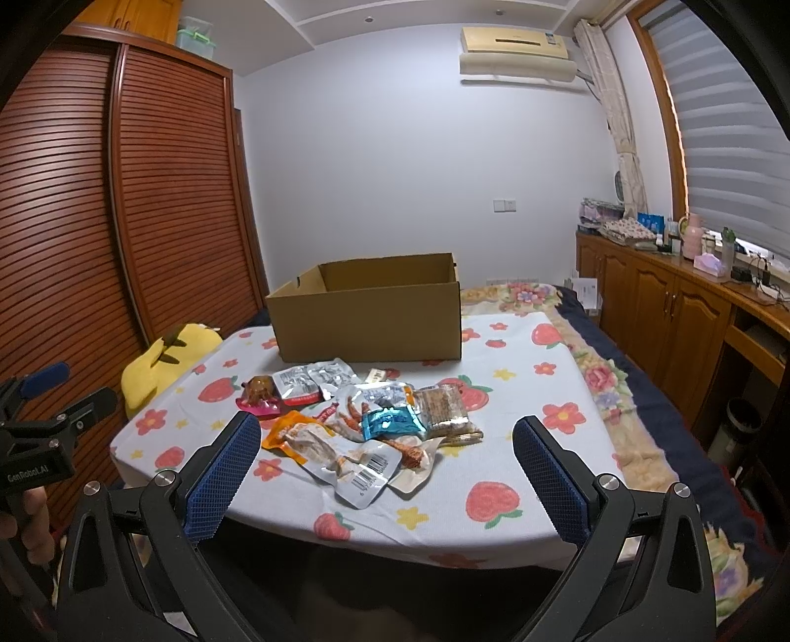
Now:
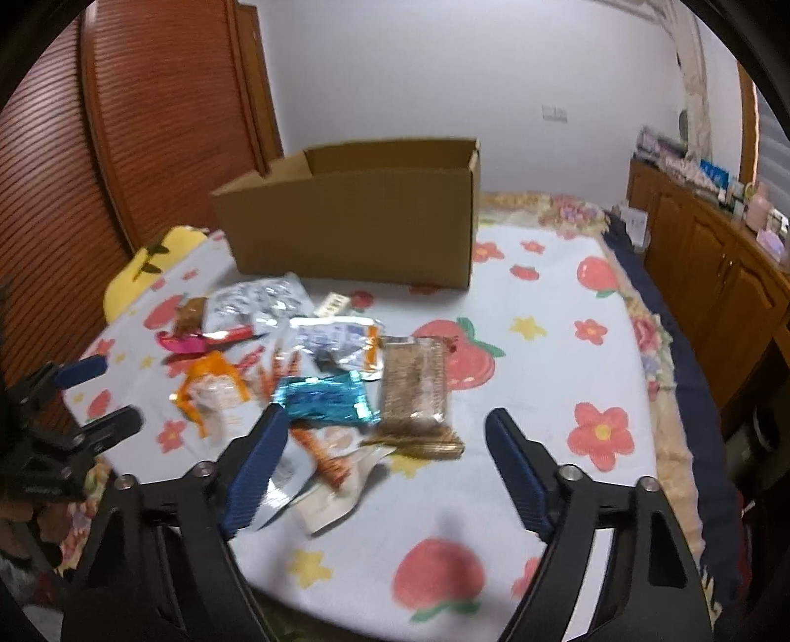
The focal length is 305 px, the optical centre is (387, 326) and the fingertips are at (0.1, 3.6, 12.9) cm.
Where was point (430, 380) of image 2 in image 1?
[455, 403]
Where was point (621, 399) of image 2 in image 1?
[571, 398]
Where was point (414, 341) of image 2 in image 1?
[439, 387]
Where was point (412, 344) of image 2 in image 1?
[438, 389]
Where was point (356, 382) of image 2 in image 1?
[411, 411]
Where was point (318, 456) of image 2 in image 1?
[401, 449]
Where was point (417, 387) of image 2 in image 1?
[449, 408]
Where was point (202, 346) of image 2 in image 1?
[277, 409]
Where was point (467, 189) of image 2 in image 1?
[457, 294]
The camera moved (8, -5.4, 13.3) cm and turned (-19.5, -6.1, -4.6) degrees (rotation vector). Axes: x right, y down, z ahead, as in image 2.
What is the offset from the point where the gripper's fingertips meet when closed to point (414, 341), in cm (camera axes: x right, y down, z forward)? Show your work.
Same point in image 1: (439, 387)
Lens distortion: small
Corrected for the turn = (439, 387) rotated by (19.5, 6.1, 4.6) degrees = (472, 288)
Shift in x = 472 - 414 = 58 px
Pixels from centre = 472 - 387 = 85 px
Depth = (focal length * move right - pixels from centre * move ahead) / shift = (305 * 8 - 85 * 13.3) / 58 = (2440 - 1130.5) / 58 = 1309.5 / 58 = 22.6 cm
Right of the camera = (x - centre x) * depth / focal length = (414 - 387) * 22.6 / 305 = 2.0 cm
Down from the camera = (y - centre y) * depth / focal length = (341 - 326) * 22.6 / 305 = 1.1 cm
From the fingertips = (right, down, depth) - fingertips = (2.0, 1.1, 22.6) - (0.1, 3.6, 12.9) = (1.9, -2.5, 9.7) cm
Would the fingertips close on that exact spot? no
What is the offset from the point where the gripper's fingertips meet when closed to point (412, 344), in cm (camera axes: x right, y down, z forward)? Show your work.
Same point in image 1: (438, 389)
Lens distortion: small
Corrected for the turn = (438, 389) rotated by (19.5, 6.1, 4.6) degrees = (470, 290)
Shift in x = 470 - 412 = 58 px
Pixels from centre = 470 - 387 = 83 px
Depth = (focal length * move right - pixels from centre * move ahead) / shift = (305 * 8 - 83 * 13.3) / 58 = (2440 - 1103.9) / 58 = 1336.1 / 58 = 23.0 cm
Right of the camera = (x - centre x) * depth / focal length = (412 - 387) * 23.0 / 305 = 1.9 cm
Down from the camera = (y - centre y) * depth / focal length = (344 - 326) * 23.0 / 305 = 1.4 cm
From the fingertips = (right, down, depth) - fingertips = (1.9, 1.4, 23.0) - (0.1, 3.6, 12.9) = (1.8, -2.2, 10.1) cm
Would the fingertips close on that exact spot? no
